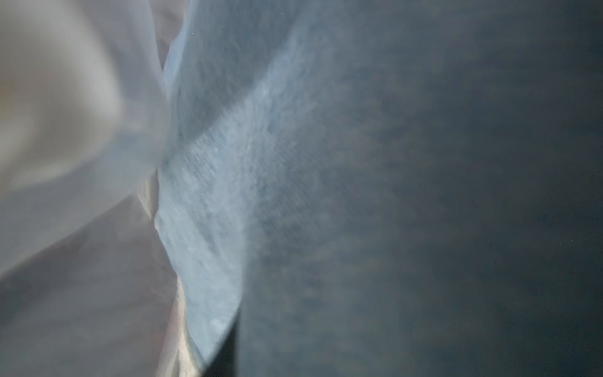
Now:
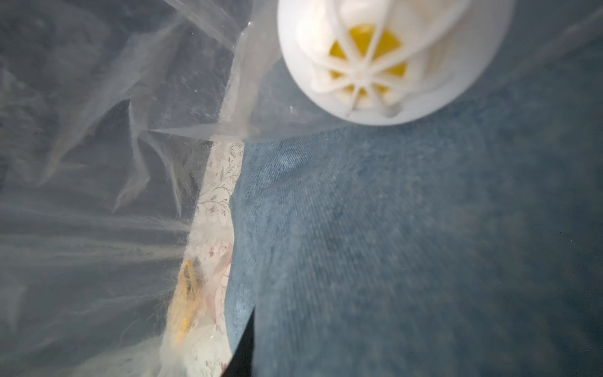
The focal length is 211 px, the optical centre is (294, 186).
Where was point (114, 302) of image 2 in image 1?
out of view
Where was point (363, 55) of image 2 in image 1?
out of view
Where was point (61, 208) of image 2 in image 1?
out of view
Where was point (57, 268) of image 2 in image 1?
out of view
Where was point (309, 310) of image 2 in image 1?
moved
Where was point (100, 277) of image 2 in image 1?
out of view
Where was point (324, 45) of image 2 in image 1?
out of view
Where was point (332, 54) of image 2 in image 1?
out of view
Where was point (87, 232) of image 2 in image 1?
out of view
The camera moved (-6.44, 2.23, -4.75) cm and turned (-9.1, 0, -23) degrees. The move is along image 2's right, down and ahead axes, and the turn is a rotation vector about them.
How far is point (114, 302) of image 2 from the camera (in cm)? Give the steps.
Match in image 1: out of view, so can't triangulate
Depth ≈ 45.2 cm
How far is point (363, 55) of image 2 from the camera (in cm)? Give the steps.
Match in image 1: out of view, so can't triangulate
Depth ≈ 6.2 cm
